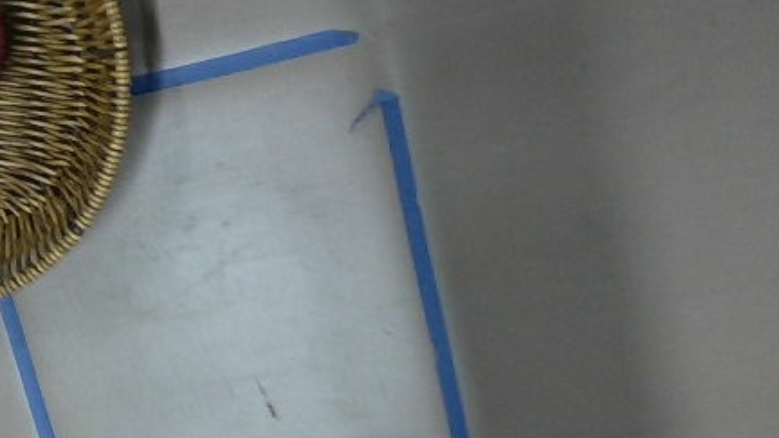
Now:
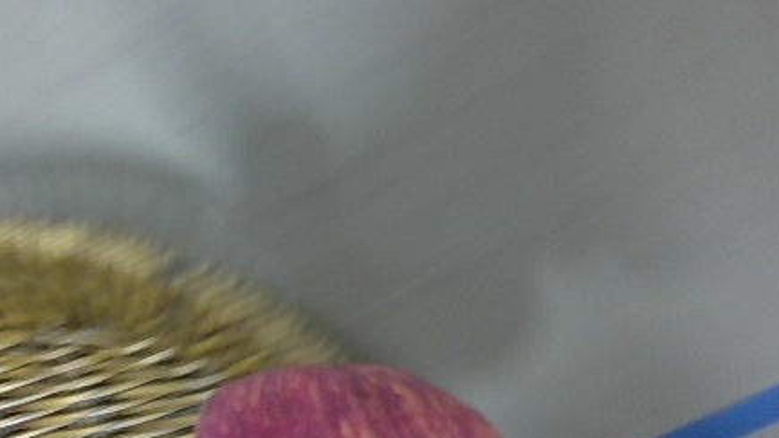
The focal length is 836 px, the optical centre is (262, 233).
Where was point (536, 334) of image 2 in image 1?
out of view
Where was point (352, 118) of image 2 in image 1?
out of view
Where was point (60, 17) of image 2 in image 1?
out of view
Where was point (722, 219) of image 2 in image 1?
out of view
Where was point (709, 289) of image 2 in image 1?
out of view
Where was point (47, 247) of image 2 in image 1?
out of view
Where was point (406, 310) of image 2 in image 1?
out of view
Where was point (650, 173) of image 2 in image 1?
out of view
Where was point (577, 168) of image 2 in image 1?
out of view
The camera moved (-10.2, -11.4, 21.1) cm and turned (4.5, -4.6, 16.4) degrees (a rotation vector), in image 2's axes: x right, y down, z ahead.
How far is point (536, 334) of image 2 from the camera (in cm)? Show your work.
Match in image 1: out of view, so can't triangulate
Depth by eye ≈ 22.5 cm
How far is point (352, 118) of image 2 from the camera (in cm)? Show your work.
Match in image 1: out of view, so can't triangulate
Depth by eye ≈ 22.1 cm
